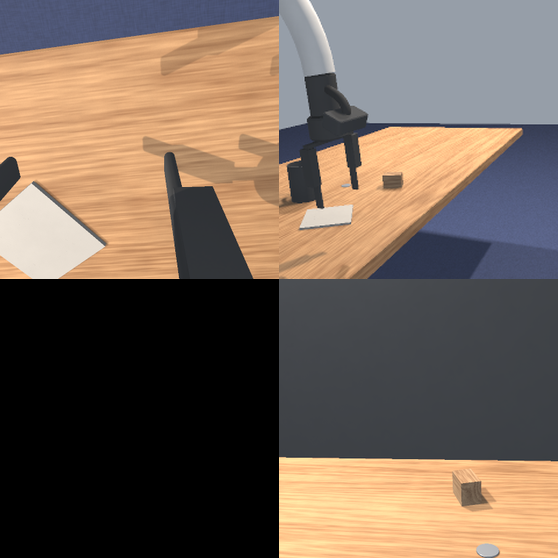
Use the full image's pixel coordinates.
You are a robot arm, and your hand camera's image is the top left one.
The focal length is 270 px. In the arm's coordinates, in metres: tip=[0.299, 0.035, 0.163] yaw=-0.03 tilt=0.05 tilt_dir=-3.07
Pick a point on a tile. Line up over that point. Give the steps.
Tile: at (40, 235)
Spot straight below the gripper: (117, 115)
Gap right in the picture ≈ -0.095 m
Gap up in the picture ≈ -0.137 m
Picture right, in the arm's axes = (cos(yaw), sin(yaw)) = (cos(-0.03), sin(-0.03)) = (1.000, -0.030)
Picture up, in the arm's axes = (-sin(yaw), cos(yaw)) = (0.030, 1.000)
Move = gap right · picture right + gap up · picture up = -0.095 · (1.000, -0.030) + (-0.137) · (0.030, 1.000) = (-0.099, -0.134) m
Target = tip + move = (0.299, 0.035) + (-0.099, -0.134) = (0.200, -0.099) m
Distance to move = √((-0.099)² + (-0.134)²) = 0.167 m
Lined up already (within 0.02 m)? 0.167 ≥ 0.02, so no
